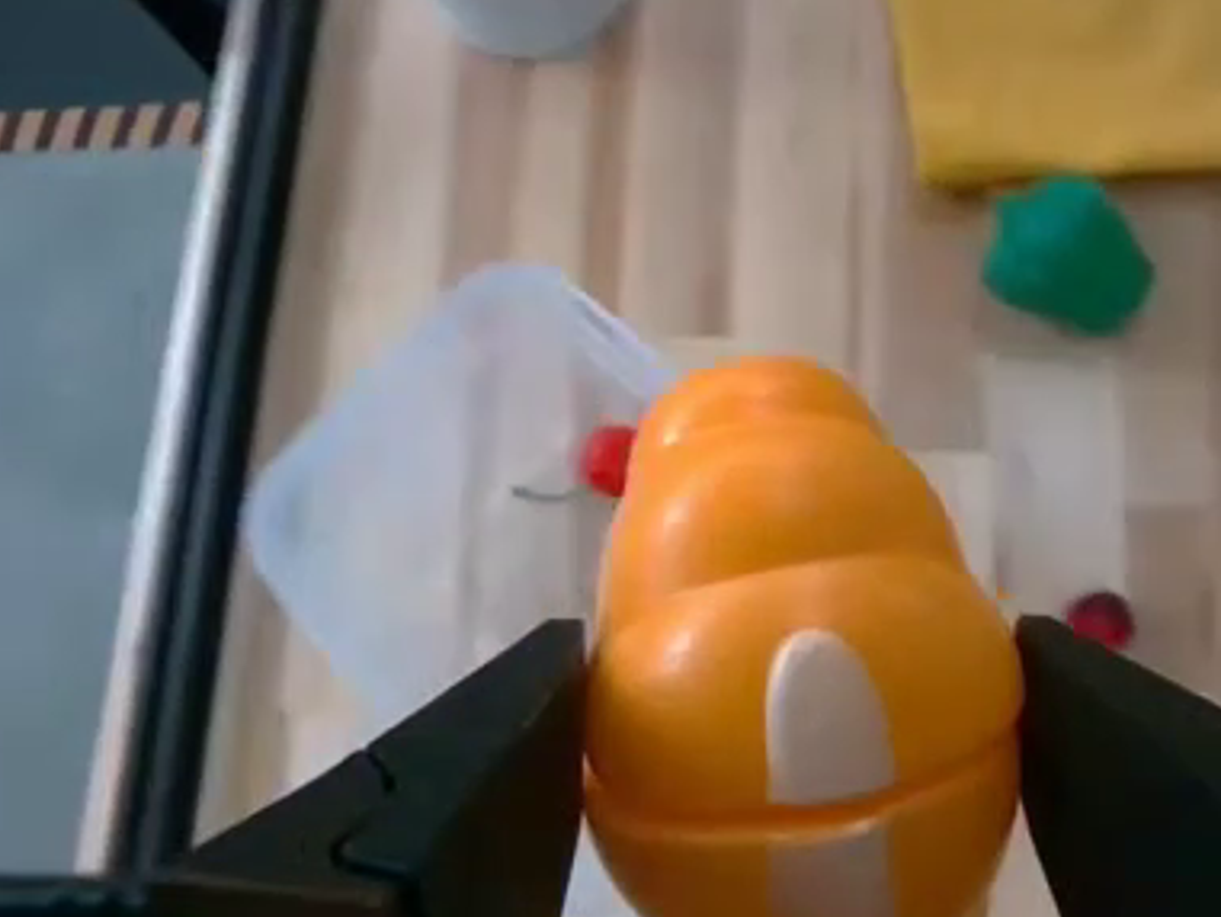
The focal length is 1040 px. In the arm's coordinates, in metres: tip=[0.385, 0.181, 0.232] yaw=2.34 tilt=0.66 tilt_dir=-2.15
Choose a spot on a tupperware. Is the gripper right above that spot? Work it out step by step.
Tupperware: pixel (443, 501)
Spot straight below the gripper: (816, 674)
Gap right in the picture ≈ -0.154 m
Gap up in the picture ≈ 0.095 m
Picture right, in the arm's axes = (cos(yaw), sin(yaw)) = (cos(2.34), sin(2.34)) = (-0.696, 0.718)
Picture up, in the arm's axes = (-sin(yaw), cos(yaw)) = (-0.718, -0.696)
Move = gap right · picture right + gap up · picture up = -0.154 · (-0.696, 0.718) + 0.095 · (-0.718, -0.696) = (0.039, -0.177) m
New position = tip + move = (0.385, 0.181) + (0.039, -0.177) = (0.424, 0.004) m
Distance to move = √(0.039² + (-0.177)²) = 0.181 m
Lined up (within 0.02 m)? 0.181 ≥ 0.02, so no
